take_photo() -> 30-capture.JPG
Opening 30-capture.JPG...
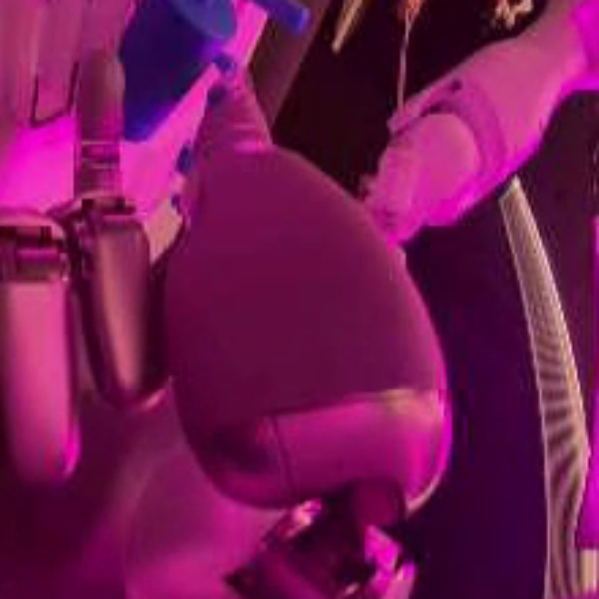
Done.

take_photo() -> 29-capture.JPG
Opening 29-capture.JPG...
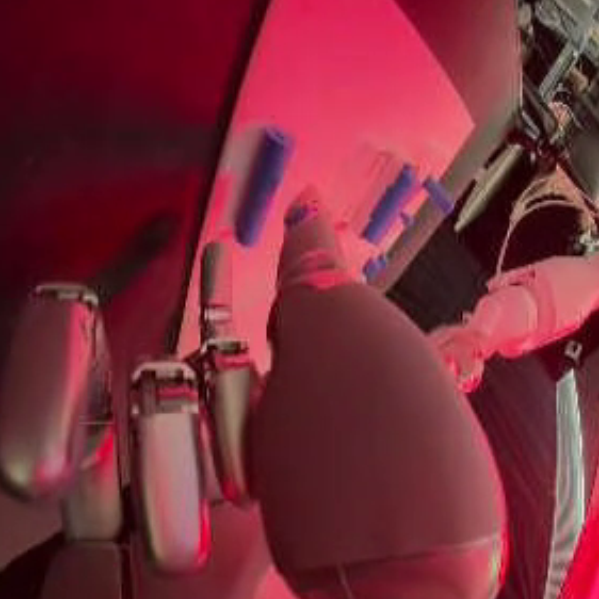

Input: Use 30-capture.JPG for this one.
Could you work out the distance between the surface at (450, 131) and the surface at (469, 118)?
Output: ~3.7 centimetres
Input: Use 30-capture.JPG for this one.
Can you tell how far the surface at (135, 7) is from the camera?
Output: ~9.7 centimetres
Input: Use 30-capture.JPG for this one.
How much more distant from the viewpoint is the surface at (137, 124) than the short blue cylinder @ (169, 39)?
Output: ~2.8 centimetres
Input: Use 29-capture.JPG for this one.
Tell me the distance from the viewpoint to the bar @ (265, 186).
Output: ~12.4 centimetres
